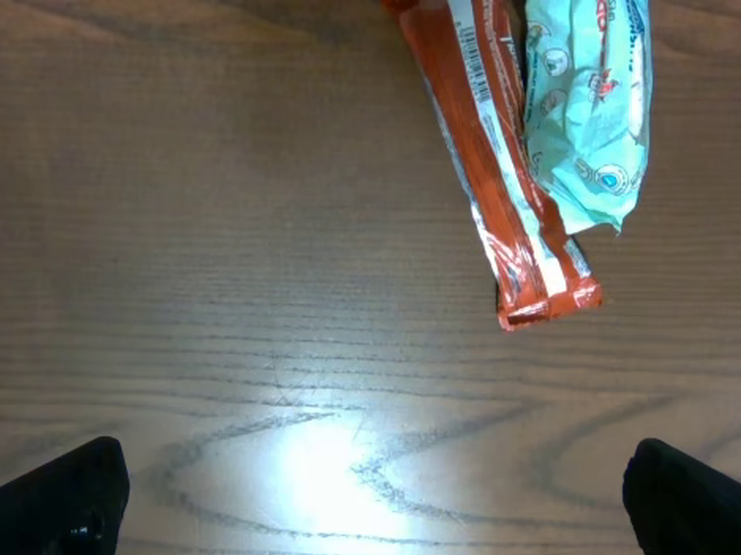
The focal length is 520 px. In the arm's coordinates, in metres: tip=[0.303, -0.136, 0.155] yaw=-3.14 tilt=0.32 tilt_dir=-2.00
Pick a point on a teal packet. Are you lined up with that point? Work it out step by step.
Teal packet: at (588, 33)
Where the gripper would land: (327, 297)
Offset right in the picture ≈ 0.102 m
Offset up in the picture ≈ 0.115 m
Picture right, in the arm's axes = (cos(yaw), sin(yaw)) = (cos(-3.14), sin(-3.14)) = (-1.000, -0.002)
Picture up, in the arm's axes = (-sin(yaw), cos(yaw)) = (0.002, -1.000)
Move = offset right · picture right + offset up · picture up = 0.102 · (-1.000, -0.002) + 0.115 · (0.002, -1.000) = (-0.102, -0.115) m
Goal = tip + move = (0.303, -0.136) + (-0.102, -0.115) = (0.201, -0.251) m
Distance to move = √((-0.102)² + (-0.115)²) = 0.154 m
Lined up (within 0.02 m)? 0.154 ≥ 0.02, so no
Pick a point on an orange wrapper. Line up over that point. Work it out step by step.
Orange wrapper: at (458, 33)
Where the gripper would land: (327, 297)
Offset right in the picture ≈ 0.054 m
Offset up in the picture ≈ 0.118 m
Picture right, in the arm's axes = (cos(yaw), sin(yaw)) = (cos(-3.14), sin(-3.14)) = (-1.000, -0.002)
Picture up, in the arm's axes = (-sin(yaw), cos(yaw)) = (0.002, -1.000)
Move = offset right · picture right + offset up · picture up = 0.054 · (-1.000, -0.002) + 0.118 · (0.002, -1.000) = (-0.054, -0.118) m
Goal = tip + move = (0.303, -0.136) + (-0.054, -0.118) = (0.249, -0.254) m
Distance to move = √((-0.054)² + (-0.118)²) = 0.130 m
Lined up before the move (within 0.02 m)? 0.130 ≥ 0.02, so no
